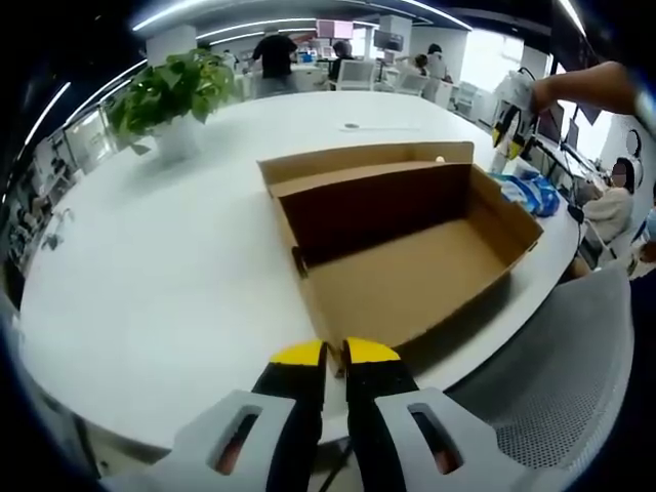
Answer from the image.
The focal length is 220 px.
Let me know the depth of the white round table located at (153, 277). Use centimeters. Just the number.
22.8
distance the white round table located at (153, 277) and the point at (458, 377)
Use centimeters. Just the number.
40.9
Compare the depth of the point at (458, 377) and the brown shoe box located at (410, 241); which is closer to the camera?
point at (458, 377)
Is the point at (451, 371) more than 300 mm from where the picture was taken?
No.
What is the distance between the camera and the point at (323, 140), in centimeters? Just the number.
47.9
